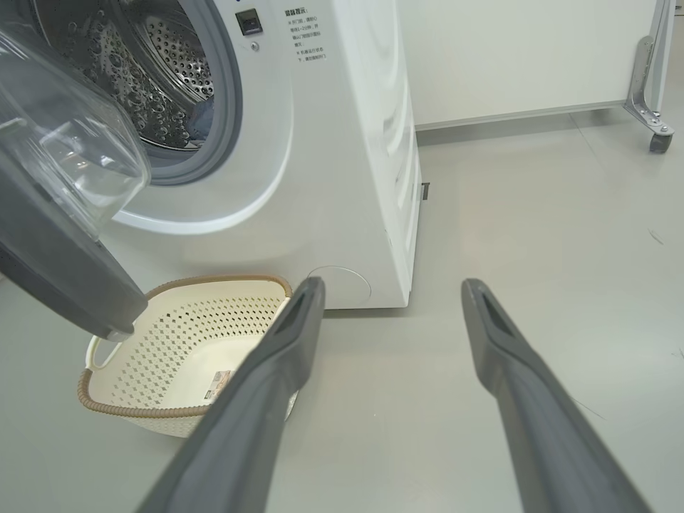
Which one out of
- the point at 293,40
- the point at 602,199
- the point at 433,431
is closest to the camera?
the point at 293,40

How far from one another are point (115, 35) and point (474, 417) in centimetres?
86.8

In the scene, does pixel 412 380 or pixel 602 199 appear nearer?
pixel 412 380

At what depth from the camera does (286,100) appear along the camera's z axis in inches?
14.98

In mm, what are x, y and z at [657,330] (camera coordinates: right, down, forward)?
(456, 109, 453)

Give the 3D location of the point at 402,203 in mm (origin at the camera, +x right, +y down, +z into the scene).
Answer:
(100, -89, 572)

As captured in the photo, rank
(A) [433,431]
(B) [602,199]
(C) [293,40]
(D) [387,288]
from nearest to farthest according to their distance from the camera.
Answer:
(C) [293,40]
(A) [433,431]
(D) [387,288]
(B) [602,199]

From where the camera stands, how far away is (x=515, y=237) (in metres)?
0.664

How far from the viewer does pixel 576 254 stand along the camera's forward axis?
59.4 cm

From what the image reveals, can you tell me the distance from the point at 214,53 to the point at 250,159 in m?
0.122

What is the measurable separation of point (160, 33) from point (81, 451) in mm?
737

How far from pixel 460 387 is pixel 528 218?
408 millimetres

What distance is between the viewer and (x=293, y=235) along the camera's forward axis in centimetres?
50.5

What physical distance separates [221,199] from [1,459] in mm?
582

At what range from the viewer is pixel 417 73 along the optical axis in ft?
2.907

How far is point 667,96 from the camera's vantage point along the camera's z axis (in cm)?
91.2

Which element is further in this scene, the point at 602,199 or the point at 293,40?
the point at 602,199

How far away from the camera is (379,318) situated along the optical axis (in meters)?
0.608

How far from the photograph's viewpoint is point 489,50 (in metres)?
0.822

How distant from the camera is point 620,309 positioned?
0.494 m

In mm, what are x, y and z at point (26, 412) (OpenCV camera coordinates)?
(-569, 282, 660)

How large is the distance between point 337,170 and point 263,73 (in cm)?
12.7

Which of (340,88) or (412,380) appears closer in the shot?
(340,88)
